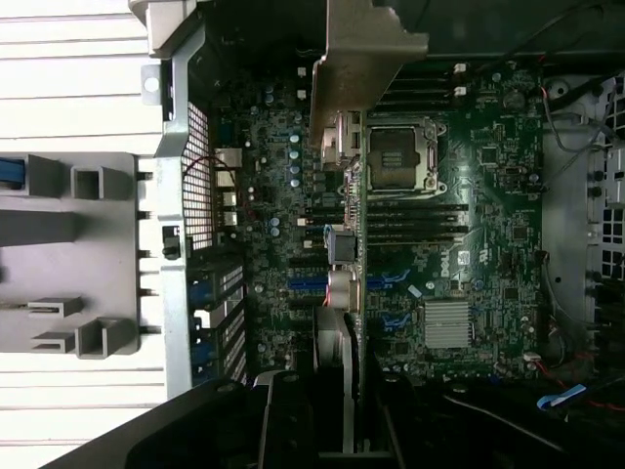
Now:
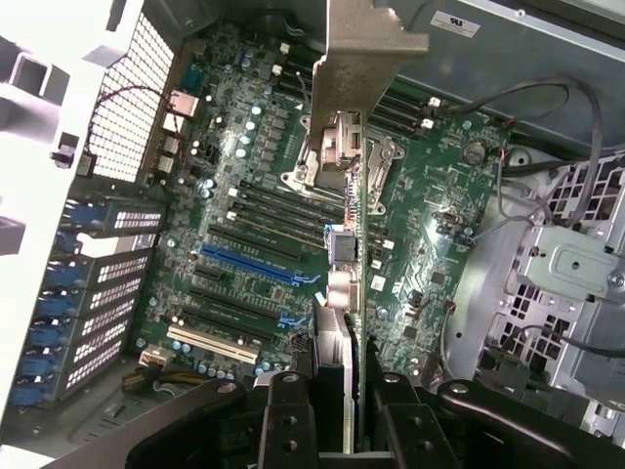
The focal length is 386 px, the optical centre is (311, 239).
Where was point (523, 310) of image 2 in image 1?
[617, 234]
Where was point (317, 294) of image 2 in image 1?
[410, 288]
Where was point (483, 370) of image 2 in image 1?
[604, 306]
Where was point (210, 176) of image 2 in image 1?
[273, 214]
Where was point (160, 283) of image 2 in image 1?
[262, 329]
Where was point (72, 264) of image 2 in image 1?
[198, 340]
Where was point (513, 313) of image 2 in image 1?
[606, 240]
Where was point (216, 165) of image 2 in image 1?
[274, 202]
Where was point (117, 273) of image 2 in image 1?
[231, 333]
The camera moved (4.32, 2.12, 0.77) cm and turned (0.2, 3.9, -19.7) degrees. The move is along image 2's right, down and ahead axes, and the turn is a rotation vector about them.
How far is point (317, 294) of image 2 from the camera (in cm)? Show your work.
Match in image 1: (410, 288)
Lens distortion: small
With the camera's turn undone = (410, 288) rotated by (-0.2, -3.9, 19.7) degrees = (361, 314)
Parallax in x = 361 − 317 = 44 px
Pixels from centre = 361 − 311 = 50 px
Depth = (focal length × move right − pixels from centre × move ahead) ÷ parallax = (386 × 4.32 − 50 × 0.77) ÷ 44 = (1667.52 − 38.5) ÷ 44 = 1629.02 ÷ 44 = 37.0 cm
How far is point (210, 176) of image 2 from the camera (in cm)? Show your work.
Match in image 1: (273, 214)
Lens distortion: small
With the camera's turn undone = (273, 214) rotated by (-0.2, -3.9, 19.7) degrees = (257, 199)
Parallax in x = 257 − 210 = 47 px
Pixels from centre = 257 − 311 = -54 px
Depth = (focal length × move right − pixels from centre × move ahead) ÷ parallax = (386 × 4.32 − (-54) × 0.77) ÷ 47 = (1667.52 − (-41.58)) ÷ 47 = 1709.1 ÷ 47 = 36.4 cm
